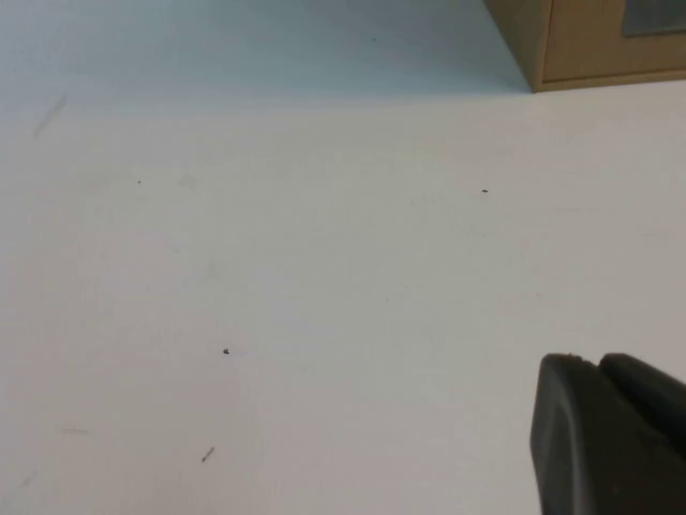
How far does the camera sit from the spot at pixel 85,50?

Along the camera's viewing axis, the spot at pixel 85,50 is 53.9 cm out.

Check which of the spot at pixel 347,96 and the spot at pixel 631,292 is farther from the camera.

In this photo, of the spot at pixel 347,96 and the spot at pixel 631,292, the more distant one is the spot at pixel 347,96.

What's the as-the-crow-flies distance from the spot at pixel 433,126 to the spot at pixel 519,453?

In the real scene, the spot at pixel 433,126 and the spot at pixel 519,453 are separated by 22.7 cm, point to point.

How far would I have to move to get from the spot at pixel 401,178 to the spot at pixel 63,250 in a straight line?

The spot at pixel 401,178 and the spot at pixel 63,250 are 18.8 cm apart.

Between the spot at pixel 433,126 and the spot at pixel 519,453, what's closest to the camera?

Of the two, the spot at pixel 433,126 and the spot at pixel 519,453, the one nearest the camera is the spot at pixel 519,453.

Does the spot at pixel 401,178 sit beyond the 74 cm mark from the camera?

Nope

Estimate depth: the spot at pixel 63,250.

The camera is separated from the spot at pixel 63,250 by 35.0 cm.

